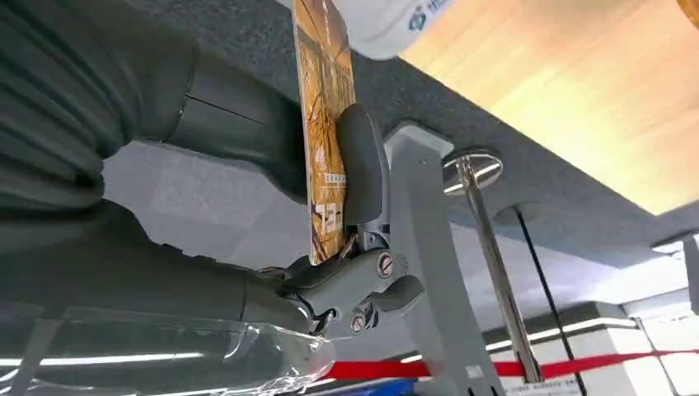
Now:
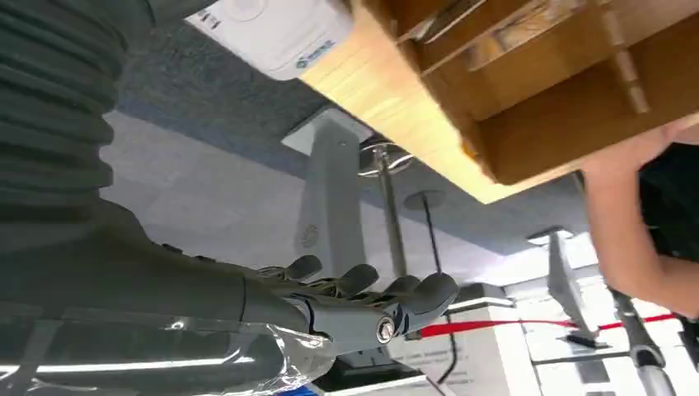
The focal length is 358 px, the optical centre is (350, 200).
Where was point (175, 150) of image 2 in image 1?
[253, 189]
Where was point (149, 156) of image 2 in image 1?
[230, 198]
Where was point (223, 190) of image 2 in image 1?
[303, 224]
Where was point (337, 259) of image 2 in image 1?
[433, 291]
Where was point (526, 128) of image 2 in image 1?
out of view
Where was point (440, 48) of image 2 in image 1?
out of view
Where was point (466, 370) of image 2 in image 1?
out of view
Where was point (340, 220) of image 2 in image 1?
[431, 246]
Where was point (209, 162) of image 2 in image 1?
[287, 197]
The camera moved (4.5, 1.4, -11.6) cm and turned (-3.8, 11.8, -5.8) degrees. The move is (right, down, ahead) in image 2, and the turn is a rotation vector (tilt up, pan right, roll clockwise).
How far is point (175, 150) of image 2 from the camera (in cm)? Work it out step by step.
In image 1: (253, 189)
Lens distortion: small
Corrected for the turn = (253, 189) rotated by (3.8, -11.8, 5.8) degrees = (170, 149)
Disparity in x = 170 - 175 = -5 px, too small to triangulate
Depth by eye ≈ 156.5 cm
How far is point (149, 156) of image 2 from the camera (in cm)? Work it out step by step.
In image 1: (230, 198)
Lens distortion: small
Corrected for the turn = (230, 198) rotated by (3.8, -11.8, 5.8) degrees = (142, 155)
Disparity in x = 142 - 149 = -7 px, too small to triangulate
Depth by eye ≈ 157.0 cm
